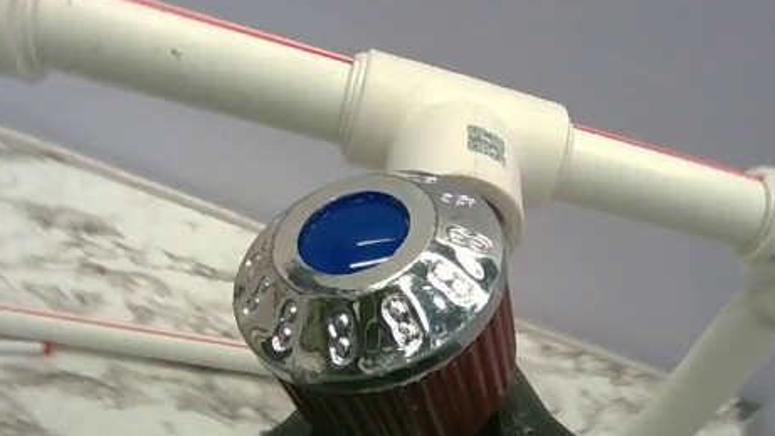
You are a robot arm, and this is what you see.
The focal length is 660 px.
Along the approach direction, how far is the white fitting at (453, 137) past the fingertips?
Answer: 54 millimeters.
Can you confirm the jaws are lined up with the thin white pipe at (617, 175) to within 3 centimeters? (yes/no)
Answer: No.
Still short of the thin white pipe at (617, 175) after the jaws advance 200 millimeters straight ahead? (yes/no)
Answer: No.
